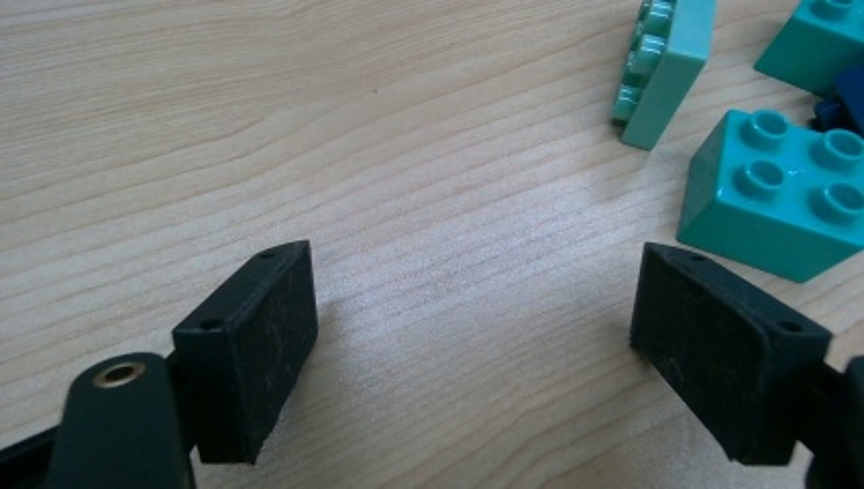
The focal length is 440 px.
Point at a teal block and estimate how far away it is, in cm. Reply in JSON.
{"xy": [773, 212], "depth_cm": 9.8}
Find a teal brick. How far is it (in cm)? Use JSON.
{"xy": [814, 49], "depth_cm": 13.5}
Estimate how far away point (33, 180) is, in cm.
12.4
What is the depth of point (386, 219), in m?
0.119
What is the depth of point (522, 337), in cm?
10.4
